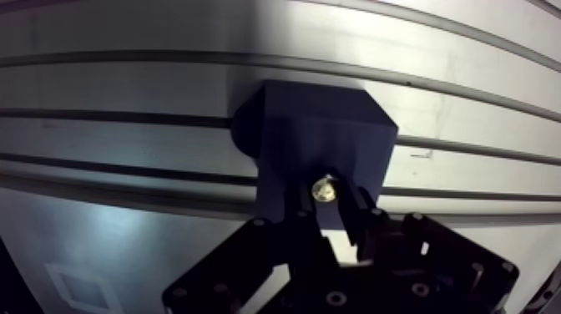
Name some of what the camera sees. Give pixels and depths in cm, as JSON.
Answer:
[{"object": "dark blue block", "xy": [321, 134], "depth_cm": 16.7}, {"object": "slotted table", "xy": [125, 83], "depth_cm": 22.1}, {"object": "counter", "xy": [467, 108], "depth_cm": 22.9}, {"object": "bolt", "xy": [324, 188], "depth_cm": 17.4}]

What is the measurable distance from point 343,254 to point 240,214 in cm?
10.8

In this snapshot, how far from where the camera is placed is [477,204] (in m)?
0.278

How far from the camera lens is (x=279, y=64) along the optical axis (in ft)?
0.724

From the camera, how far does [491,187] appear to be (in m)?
0.267

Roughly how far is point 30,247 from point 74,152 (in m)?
0.167

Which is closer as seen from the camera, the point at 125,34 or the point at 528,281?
the point at 125,34

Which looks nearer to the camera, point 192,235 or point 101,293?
point 192,235

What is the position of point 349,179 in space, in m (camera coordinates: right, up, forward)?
(0.044, -0.011, 0.172)

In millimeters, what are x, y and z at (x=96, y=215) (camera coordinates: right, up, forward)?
(-163, -53, 269)

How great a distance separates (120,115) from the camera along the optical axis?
237mm

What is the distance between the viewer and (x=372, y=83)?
0.729 feet

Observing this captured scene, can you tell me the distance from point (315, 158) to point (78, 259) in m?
0.292

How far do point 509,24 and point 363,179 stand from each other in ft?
0.625

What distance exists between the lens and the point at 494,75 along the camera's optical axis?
0.701 feet

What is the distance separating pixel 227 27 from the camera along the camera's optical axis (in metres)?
0.203

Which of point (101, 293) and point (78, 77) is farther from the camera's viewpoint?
point (101, 293)

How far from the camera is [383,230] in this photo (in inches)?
4.62
